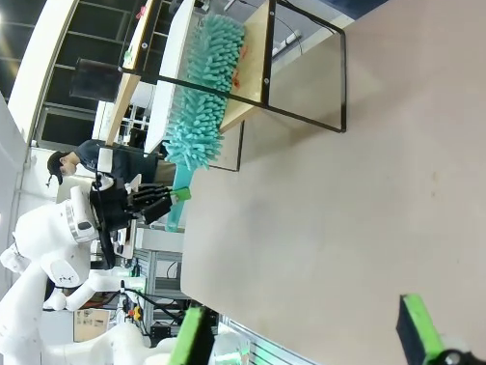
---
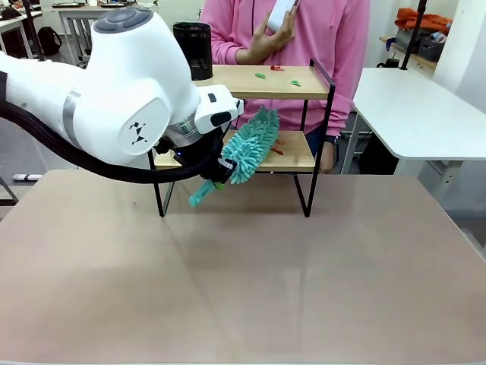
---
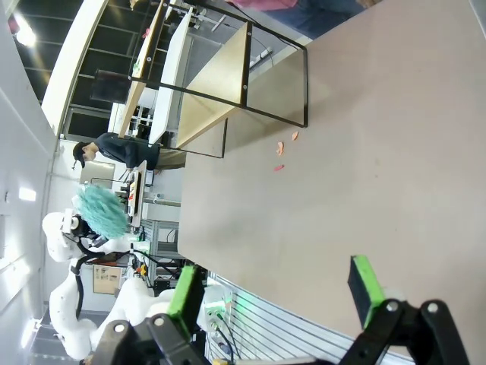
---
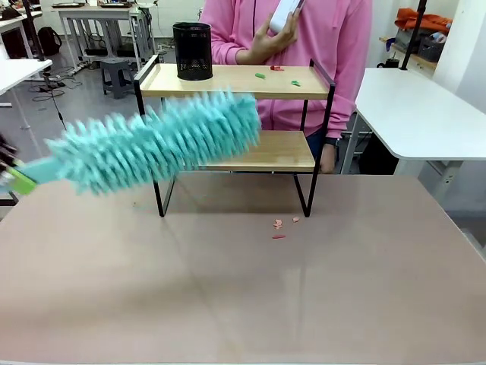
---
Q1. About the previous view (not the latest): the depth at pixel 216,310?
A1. 99.0 cm

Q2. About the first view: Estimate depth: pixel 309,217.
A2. 60.6 cm

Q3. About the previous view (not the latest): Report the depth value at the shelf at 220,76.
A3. 58.2 cm

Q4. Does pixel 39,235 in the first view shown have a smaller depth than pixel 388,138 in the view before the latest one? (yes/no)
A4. no

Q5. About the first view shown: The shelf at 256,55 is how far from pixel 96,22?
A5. 522.8 cm

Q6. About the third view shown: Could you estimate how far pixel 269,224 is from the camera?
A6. 62.8 cm

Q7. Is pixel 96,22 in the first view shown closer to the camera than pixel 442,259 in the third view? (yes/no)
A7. no

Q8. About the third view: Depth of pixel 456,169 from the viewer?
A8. 28.0 cm

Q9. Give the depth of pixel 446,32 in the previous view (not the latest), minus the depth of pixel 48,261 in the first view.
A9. -30.0 cm

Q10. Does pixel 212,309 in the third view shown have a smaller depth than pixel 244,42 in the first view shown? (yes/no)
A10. no

